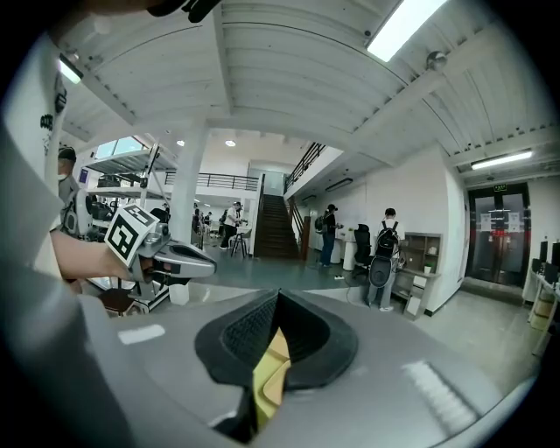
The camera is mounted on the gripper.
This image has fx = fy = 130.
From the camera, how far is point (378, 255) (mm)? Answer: 1676 millimeters.
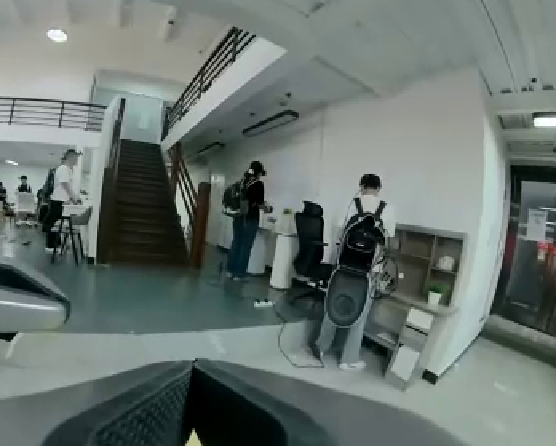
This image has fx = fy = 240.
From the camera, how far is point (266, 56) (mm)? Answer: 2129 millimeters.
